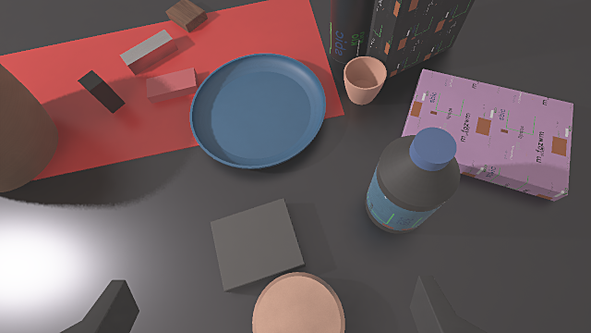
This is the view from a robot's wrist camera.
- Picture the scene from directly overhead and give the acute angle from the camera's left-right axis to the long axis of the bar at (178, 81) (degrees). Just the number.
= 14
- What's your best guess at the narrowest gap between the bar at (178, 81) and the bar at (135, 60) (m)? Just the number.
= 0.033
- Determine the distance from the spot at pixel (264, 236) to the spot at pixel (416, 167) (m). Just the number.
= 0.171
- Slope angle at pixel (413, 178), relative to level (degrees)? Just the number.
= 54
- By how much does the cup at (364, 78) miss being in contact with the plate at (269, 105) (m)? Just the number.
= 0.028
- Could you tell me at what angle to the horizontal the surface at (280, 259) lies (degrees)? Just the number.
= 0
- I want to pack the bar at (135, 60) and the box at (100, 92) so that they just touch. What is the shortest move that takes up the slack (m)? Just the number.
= 0.040
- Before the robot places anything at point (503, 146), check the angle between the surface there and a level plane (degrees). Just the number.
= 0
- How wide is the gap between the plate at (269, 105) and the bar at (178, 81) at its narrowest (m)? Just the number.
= 0.010
